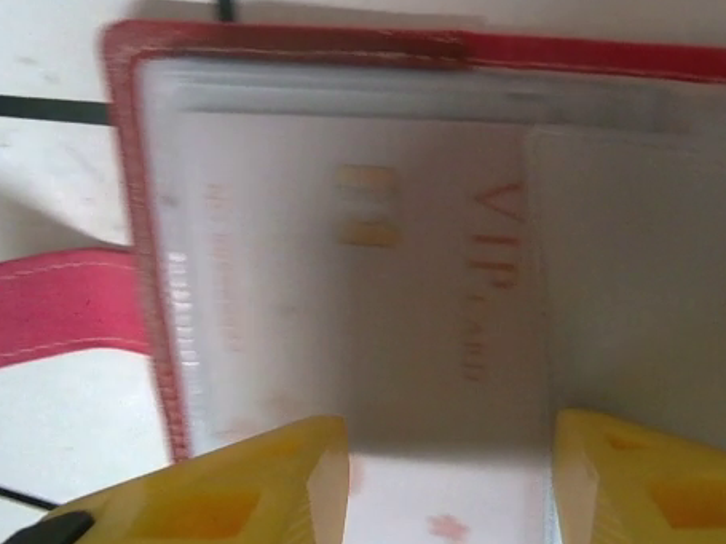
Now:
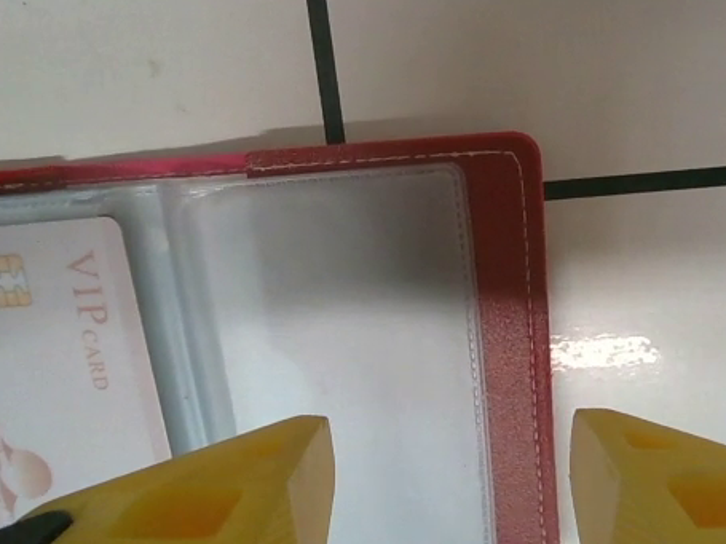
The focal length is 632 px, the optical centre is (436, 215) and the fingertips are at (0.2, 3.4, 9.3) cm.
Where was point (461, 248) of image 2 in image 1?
out of view
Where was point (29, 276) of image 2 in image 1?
[404, 204]
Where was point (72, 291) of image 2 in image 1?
[469, 235]
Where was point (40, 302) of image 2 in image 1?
[410, 244]
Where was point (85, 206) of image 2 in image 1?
[522, 105]
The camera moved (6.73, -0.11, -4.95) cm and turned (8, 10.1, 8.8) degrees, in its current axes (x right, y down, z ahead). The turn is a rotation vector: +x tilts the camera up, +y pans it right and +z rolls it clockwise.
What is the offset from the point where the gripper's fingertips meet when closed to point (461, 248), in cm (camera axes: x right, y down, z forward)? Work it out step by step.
Same point in image 1: out of view, so can't triangulate
Depth ≈ 12.3 cm
Right of the camera = (x − centre x) × depth / focal length = (461 − 436) × 12.3 / 632 = 0.5 cm
Down from the camera = (y − centre y) × depth / focal length = (248 − 215) × 12.3 / 632 = 0.6 cm
Offset = (right, down, depth) − fingertips = (0.5, 0.6, 12.3) − (0.2, 3.4, 9.3) = (0.3, -2.8, 3.0) cm
Between the fingers? no
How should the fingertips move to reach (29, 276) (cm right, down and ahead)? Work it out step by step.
Same point in image 1: (404, 204)
Lens distortion: small
Corrected for the turn = (404, 204) rotated by (-8, -10.1, -8.8) degrees = (295, 307)
Disparity in x = 295 − 29 = 266 px
Pixels from centre = 295 − 436 = -141 px
Depth = (focal length × move right − pixels from centre × move ahead) / disparity = (632 × 6.73 − (-141) × (-4.95)) / 266 = (4253.36 − 697.95) / 266 = 3555.41 / 266 = 13.4 cm
Right of the camera = (x − centre x) × depth / focal length = (29 − 436) × 13.4 / 632 = -8.6 cm
Down from the camera = (y − centre y) × depth / focal length = (276 − 215) × 13.4 / 632 = 1.3 cm
Offset = (right, down, depth) − fingertips = (-8.6, 1.3, 13.4) − (0.2, 3.4, 9.3) = (-8.8, -2.1, 4.1) cm
Between the fingers? no
